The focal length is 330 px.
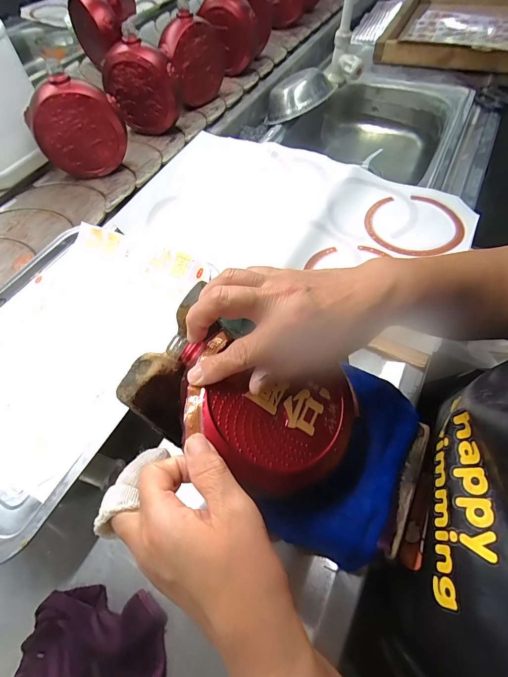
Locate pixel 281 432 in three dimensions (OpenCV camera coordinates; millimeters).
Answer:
(20, 69, 244)

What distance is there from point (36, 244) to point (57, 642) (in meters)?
0.490

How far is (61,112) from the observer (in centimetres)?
50.4

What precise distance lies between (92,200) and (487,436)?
619 millimetres

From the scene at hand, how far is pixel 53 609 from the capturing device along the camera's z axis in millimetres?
264

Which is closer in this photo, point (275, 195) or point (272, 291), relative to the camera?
point (272, 291)

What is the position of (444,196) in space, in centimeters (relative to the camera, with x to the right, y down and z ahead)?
(31.3, -23.4, 54.7)

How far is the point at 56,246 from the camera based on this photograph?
0.459m

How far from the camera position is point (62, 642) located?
10.11 inches

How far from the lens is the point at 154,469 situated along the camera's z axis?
0.212 m

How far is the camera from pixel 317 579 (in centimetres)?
32.8

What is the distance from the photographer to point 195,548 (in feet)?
0.567

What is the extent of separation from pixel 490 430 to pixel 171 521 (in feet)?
0.661

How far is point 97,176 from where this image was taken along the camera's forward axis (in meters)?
0.595

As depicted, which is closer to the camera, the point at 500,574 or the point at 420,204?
the point at 500,574

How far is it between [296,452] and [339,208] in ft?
1.397

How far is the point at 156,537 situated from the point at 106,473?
0.167m

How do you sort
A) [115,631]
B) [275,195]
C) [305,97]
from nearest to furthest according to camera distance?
1. [115,631]
2. [275,195]
3. [305,97]

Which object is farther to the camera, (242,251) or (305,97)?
(305,97)

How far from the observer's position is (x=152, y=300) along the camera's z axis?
0.384 m

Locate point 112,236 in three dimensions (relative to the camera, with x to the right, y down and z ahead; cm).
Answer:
(-19.1, -13.7, 44.8)

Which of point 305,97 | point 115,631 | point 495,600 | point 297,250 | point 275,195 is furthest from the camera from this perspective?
point 305,97

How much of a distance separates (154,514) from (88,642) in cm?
17.2
